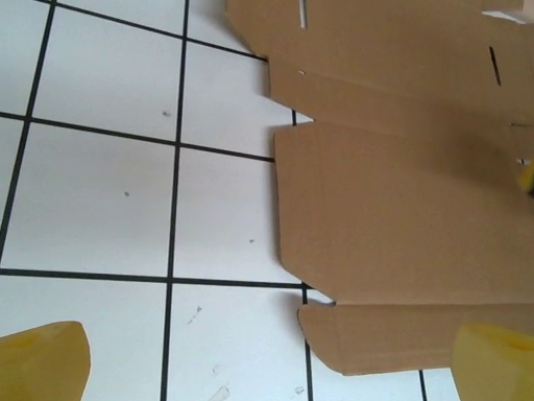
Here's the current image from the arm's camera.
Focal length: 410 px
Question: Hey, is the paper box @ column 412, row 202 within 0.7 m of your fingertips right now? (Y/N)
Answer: Y

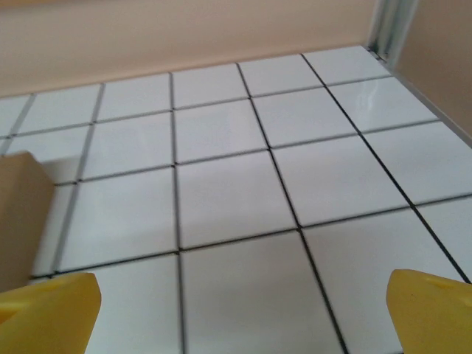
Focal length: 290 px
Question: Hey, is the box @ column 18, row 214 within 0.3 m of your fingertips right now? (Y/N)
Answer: Y

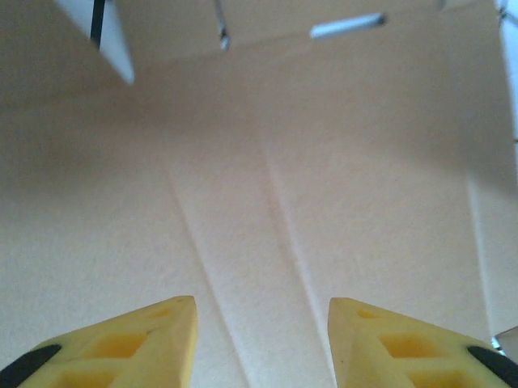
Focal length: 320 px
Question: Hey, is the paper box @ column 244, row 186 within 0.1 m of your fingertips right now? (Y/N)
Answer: Y

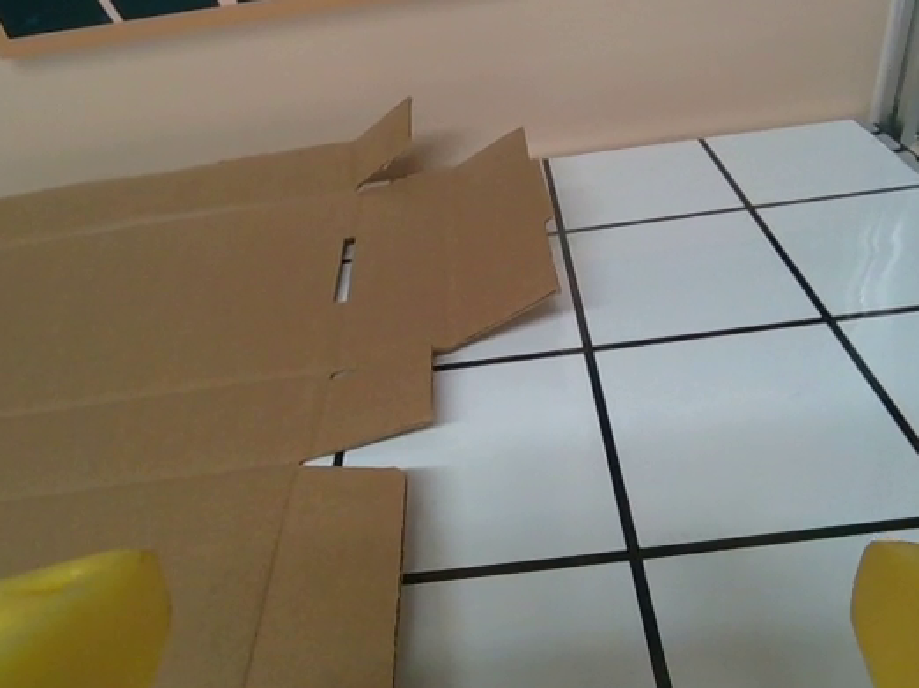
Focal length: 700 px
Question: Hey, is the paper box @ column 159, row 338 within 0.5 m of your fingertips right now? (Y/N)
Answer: Y

